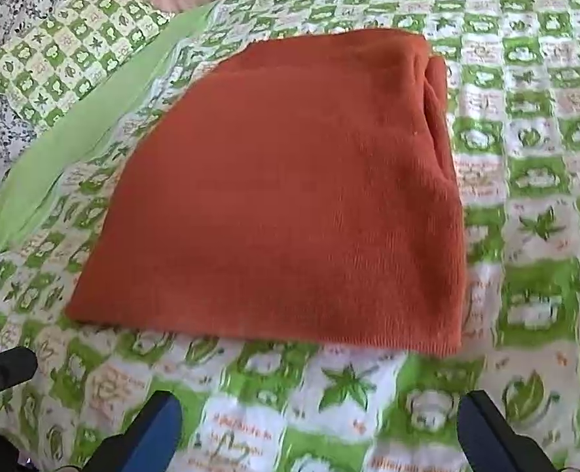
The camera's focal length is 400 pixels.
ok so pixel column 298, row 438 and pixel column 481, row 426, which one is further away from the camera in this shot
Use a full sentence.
Depth comparison of pixel column 298, row 438 and pixel column 481, row 426: the farther is pixel column 298, row 438.
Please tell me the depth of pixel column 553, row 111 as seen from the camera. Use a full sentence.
Pixel column 553, row 111 sits 10 inches from the camera.
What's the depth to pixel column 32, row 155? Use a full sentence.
Pixel column 32, row 155 has a depth from the camera of 21 inches.
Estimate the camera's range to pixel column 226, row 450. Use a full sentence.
The camera sees pixel column 226, row 450 at a depth of 6 inches.
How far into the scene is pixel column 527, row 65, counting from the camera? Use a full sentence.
The distance between the lens and pixel column 527, row 65 is 12 inches.
